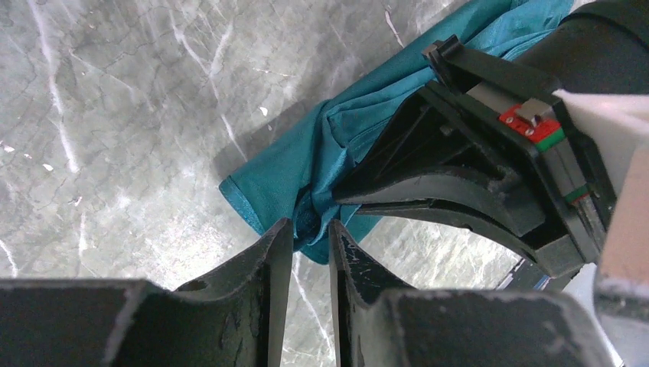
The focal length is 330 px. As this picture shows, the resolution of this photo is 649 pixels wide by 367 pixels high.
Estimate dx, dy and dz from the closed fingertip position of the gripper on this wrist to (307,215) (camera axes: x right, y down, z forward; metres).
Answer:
(-0.004, 0.001, 0.053)

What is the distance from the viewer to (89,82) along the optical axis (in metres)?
0.156

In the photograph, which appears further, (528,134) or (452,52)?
(452,52)

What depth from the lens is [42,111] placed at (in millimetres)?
151

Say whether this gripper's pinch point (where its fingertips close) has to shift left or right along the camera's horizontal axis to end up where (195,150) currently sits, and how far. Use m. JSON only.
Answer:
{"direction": "left", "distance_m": 0.066}

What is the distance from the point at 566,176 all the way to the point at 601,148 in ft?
0.036

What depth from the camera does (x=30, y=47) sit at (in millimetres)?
143

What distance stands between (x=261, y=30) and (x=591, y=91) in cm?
15.3

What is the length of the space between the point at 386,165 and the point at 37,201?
17.6 cm

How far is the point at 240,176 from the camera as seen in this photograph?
0.613 feet

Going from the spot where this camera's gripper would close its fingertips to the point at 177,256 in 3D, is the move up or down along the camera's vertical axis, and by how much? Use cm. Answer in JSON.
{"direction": "down", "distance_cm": 2.6}

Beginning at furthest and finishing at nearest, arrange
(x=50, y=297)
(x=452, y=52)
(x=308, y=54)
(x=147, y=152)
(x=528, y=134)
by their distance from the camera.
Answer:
(x=308, y=54)
(x=147, y=152)
(x=452, y=52)
(x=528, y=134)
(x=50, y=297)

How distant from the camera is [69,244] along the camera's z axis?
6.82 inches

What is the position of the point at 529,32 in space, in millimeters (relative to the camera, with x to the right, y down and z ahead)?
(158, -118, 251)

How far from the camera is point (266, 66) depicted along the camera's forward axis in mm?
189

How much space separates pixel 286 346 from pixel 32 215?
19.1cm

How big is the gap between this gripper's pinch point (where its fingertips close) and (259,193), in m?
0.050

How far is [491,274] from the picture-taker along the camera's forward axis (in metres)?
0.359

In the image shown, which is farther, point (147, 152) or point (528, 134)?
point (147, 152)

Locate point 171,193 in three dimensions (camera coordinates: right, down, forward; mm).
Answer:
(-87, 4, 188)

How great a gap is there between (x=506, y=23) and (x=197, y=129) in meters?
0.229

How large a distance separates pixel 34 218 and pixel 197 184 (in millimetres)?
78

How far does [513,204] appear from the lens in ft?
0.326

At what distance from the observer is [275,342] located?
0.321 feet

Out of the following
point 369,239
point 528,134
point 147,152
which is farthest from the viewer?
point 369,239

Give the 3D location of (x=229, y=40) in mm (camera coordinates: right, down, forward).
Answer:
(-51, -78, 176)

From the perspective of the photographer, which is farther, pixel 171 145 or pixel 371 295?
pixel 171 145
